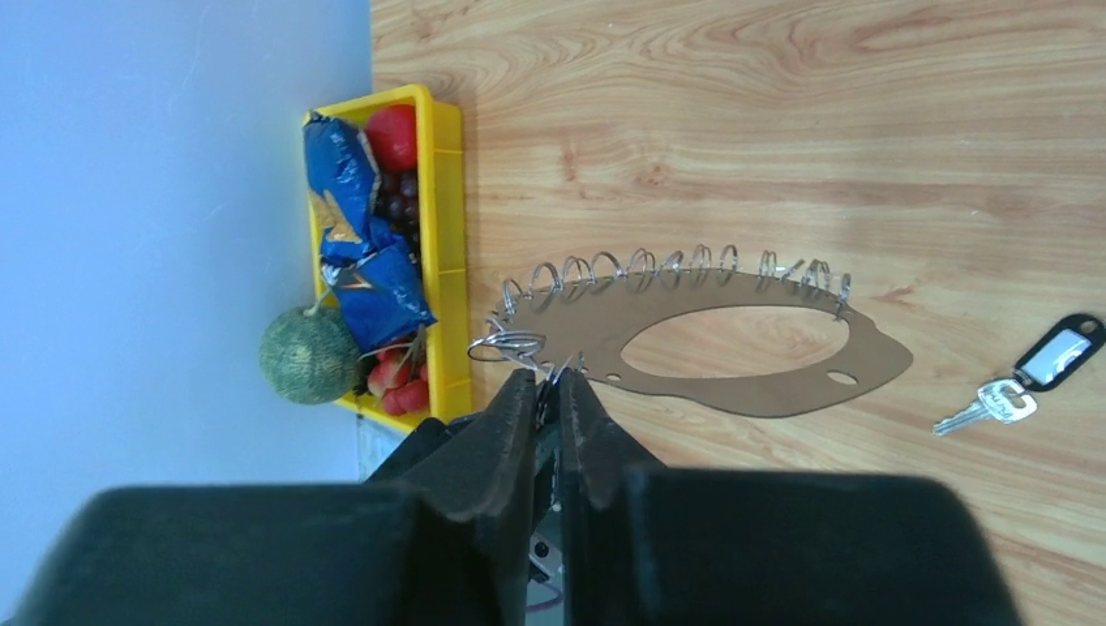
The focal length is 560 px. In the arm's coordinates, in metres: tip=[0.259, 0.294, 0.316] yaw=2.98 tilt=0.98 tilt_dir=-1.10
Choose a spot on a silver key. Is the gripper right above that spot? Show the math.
Silver key: at (993, 407)
Where the gripper would land: (843, 285)
Error right in the image: about 0.084 m
Error up in the image: about -0.066 m
Image right, in the arm's axes = (cos(yaw), sin(yaw)) = (cos(2.98), sin(2.98)) = (-0.987, 0.161)
Image up, in the arm's axes = (-sin(yaw), cos(yaw)) = (-0.161, -0.987)
Move = error right * image right + error up * image up = 0.084 * (-0.987, 0.161) + (-0.066) * (-0.161, -0.987) = (-0.072, 0.079) m
New position = tip + move = (0.259, 0.294) + (-0.072, 0.079) = (0.187, 0.373) m
Length of the move = sqrt((-0.072)^2 + 0.079^2) = 0.107 m
Lined up (within 0.02 m)? 0.107 >= 0.02, so no
